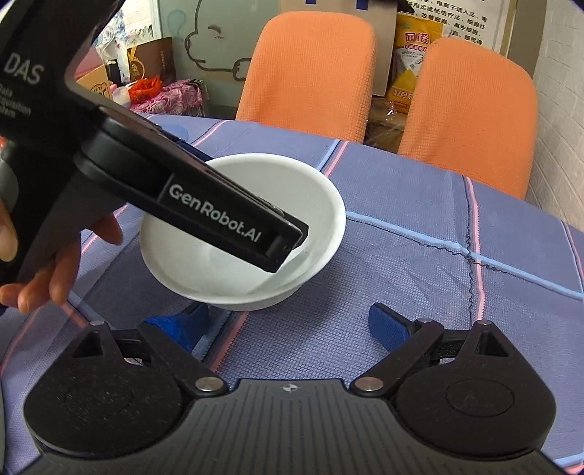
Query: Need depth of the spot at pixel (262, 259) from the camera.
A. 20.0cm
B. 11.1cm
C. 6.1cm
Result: B. 11.1cm
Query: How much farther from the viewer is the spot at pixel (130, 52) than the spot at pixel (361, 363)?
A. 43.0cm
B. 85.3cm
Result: B. 85.3cm
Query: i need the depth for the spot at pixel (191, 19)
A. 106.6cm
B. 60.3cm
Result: A. 106.6cm
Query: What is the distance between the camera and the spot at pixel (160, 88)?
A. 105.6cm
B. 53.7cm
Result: A. 105.6cm
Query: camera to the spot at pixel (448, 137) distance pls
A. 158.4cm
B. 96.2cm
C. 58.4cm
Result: C. 58.4cm
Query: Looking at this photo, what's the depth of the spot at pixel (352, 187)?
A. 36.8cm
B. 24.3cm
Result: B. 24.3cm
